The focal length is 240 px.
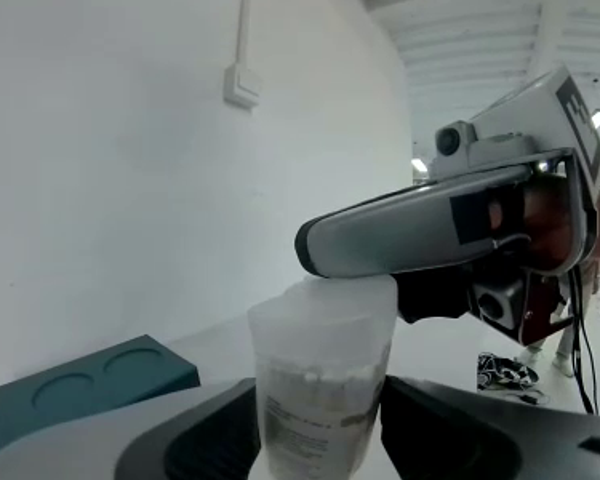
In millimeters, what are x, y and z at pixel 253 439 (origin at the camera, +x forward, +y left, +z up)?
(77, 20, -78)

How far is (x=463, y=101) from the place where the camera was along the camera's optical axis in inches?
103.60

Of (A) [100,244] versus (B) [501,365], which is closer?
(A) [100,244]

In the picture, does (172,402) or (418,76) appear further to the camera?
(418,76)

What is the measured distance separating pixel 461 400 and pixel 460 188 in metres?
0.074

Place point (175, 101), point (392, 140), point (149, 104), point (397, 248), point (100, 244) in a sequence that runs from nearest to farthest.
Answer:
point (397, 248), point (100, 244), point (149, 104), point (175, 101), point (392, 140)

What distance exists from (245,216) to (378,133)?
3.684 feet

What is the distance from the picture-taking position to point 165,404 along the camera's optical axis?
63 mm

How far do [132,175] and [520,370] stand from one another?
2981mm

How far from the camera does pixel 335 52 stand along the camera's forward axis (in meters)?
0.935

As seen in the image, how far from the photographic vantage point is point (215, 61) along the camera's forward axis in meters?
0.502

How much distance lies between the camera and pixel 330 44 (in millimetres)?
899

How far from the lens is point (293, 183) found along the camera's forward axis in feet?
2.463

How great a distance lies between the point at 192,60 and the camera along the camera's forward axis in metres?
0.458

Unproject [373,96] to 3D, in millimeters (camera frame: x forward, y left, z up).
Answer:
(1288, -417, 853)

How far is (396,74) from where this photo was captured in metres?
1.723

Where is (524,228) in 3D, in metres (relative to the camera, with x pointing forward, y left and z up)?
(0.089, -0.106, 0.008)

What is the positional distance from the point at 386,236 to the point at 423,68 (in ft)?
10.174

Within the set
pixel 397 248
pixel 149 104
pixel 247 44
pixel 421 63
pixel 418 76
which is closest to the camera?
pixel 397 248

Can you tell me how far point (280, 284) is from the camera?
0.715 m

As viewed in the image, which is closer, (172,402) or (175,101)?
(172,402)

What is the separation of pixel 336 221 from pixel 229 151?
54.5 centimetres

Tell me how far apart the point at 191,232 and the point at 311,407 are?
0.491 m
